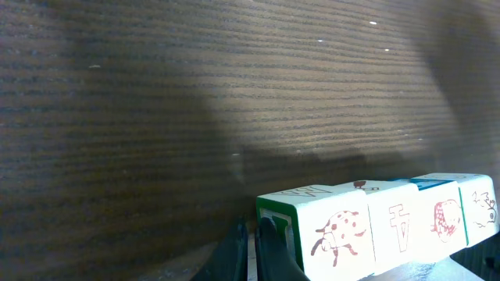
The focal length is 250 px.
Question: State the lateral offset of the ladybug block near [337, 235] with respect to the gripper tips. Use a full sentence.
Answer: I need to move sideways to line up with the ladybug block near [337, 235], and the move is 2.9 centimeters right.

